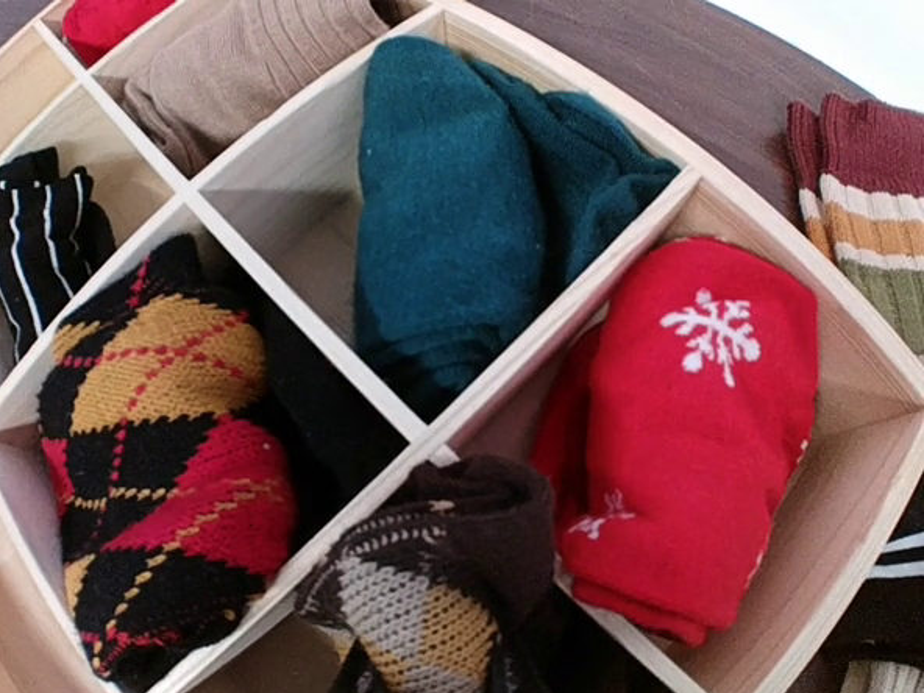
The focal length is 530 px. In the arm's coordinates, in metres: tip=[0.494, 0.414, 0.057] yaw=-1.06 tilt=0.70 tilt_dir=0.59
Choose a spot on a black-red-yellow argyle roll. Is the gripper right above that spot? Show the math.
Black-red-yellow argyle roll: at (161, 470)
Going straight down, the gripper lands at: (440, 655)
Error right in the picture: about -0.054 m
Error up in the picture: about 0.035 m
Picture right, in the arm's axes = (cos(yaw), sin(yaw)) = (cos(-1.06), sin(-1.06)) = (0.489, -0.872)
Picture up, in the arm's axes = (-sin(yaw), cos(yaw)) = (0.872, 0.489)
Move = error right * picture right + error up * picture up = -0.054 * (0.489, -0.872) + 0.035 * (0.872, 0.489) = (0.004, 0.064) m
New position = tip + move = (0.494, 0.414) + (0.004, 0.064) = (0.498, 0.478) m
Distance to move = sqrt(0.004^2 + 0.064^2) = 0.064 m
Lined up (within 0.02 m)? 0.064 >= 0.02, so no
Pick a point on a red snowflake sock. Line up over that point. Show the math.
Red snowflake sock: at (675, 423)
Going straight down, the gripper lands at: (440, 655)
Error right in the picture: about 0.045 m
Error up in the picture: about 0.043 m
Picture right, in the arm's axes = (cos(yaw), sin(yaw)) = (cos(-1.06), sin(-1.06)) = (0.489, -0.872)
Picture up, in the arm's axes = (-sin(yaw), cos(yaw)) = (0.872, 0.489)
Move = error right * picture right + error up * picture up = 0.045 * (0.489, -0.872) + 0.043 * (0.872, 0.489) = (0.060, -0.018) m
New position = tip + move = (0.494, 0.414) + (0.060, -0.018) = (0.554, 0.396) m
Distance to move = sqrt(0.060^2 + (-0.018)^2) = 0.063 m
Lined up to begin with (within 0.02 m)? 0.063 >= 0.02, so no
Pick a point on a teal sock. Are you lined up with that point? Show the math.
Teal sock: at (456, 205)
Going straight down, the gripper lands at: (440, 655)
Error right in the picture: about 0.005 m
Error up in the picture: about 0.091 m
Picture right, in the arm's axes = (cos(yaw), sin(yaw)) = (cos(-1.06), sin(-1.06)) = (0.489, -0.872)
Picture up, in the arm's axes = (-sin(yaw), cos(yaw)) = (0.872, 0.489)
Move = error right * picture right + error up * picture up = 0.005 * (0.489, -0.872) + 0.091 * (0.872, 0.489) = (0.082, 0.040) m
New position = tip + move = (0.494, 0.414) + (0.082, 0.040) = (0.576, 0.454) m
Distance to move = sqrt(0.082^2 + 0.040^2) = 0.091 m
Lined up (within 0.02 m)? 0.091 >= 0.02, so no
